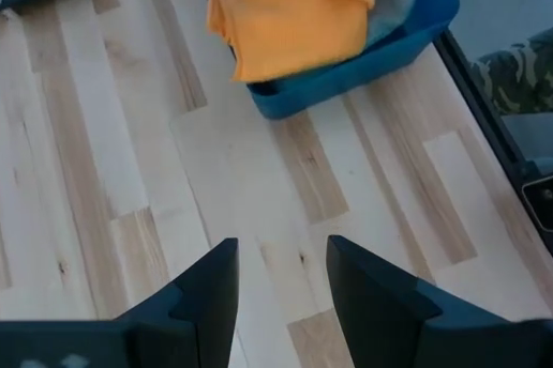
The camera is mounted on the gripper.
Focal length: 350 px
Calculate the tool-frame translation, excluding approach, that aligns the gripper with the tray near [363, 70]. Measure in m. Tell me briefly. Move 0.090 m to the right and 0.052 m up.
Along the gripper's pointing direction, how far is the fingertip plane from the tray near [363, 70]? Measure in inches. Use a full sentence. In the gripper's forward direction, the gap from the tips to the tray near [363, 70] measures 8.9 in.
